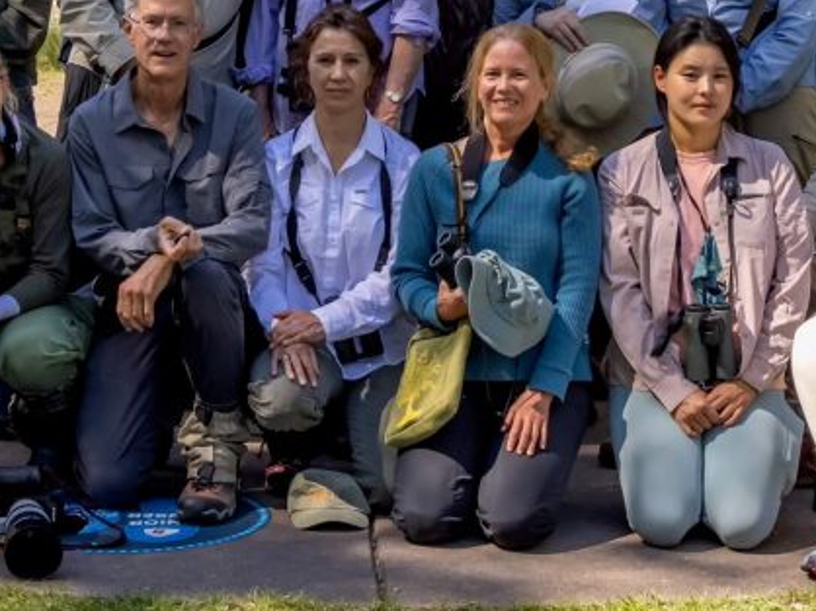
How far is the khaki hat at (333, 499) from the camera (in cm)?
456.2
